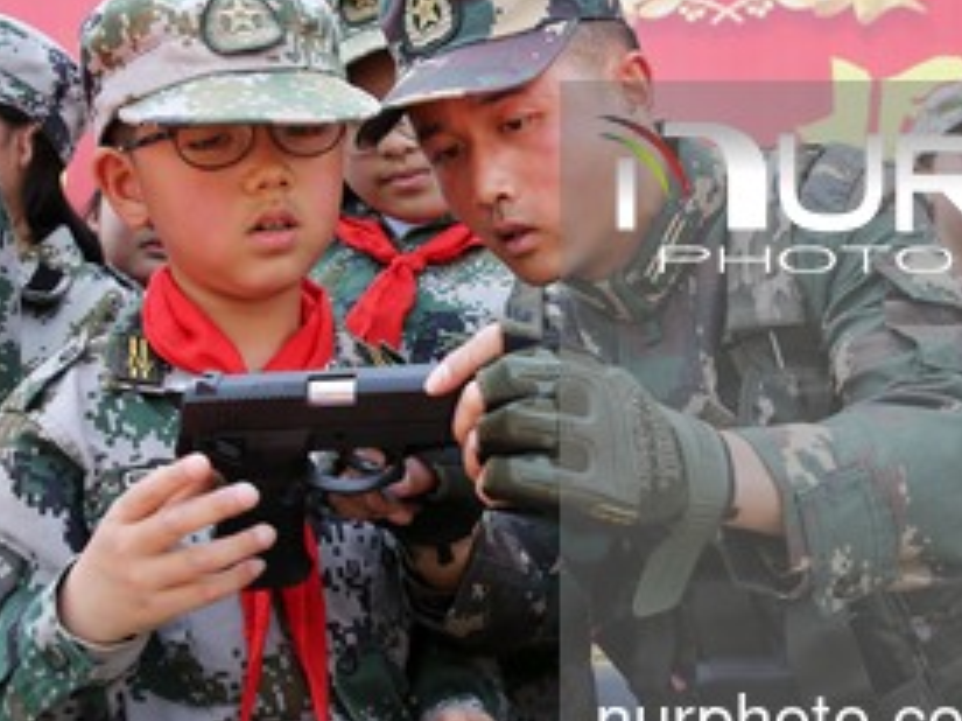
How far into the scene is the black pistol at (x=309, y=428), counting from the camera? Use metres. 1.064
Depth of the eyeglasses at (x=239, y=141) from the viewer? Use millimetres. 1181
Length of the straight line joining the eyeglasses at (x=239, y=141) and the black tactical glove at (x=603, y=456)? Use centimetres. 37.2
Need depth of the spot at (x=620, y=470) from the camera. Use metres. 0.980
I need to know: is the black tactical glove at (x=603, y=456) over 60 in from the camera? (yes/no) no
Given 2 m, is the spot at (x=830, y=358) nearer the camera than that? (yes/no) yes
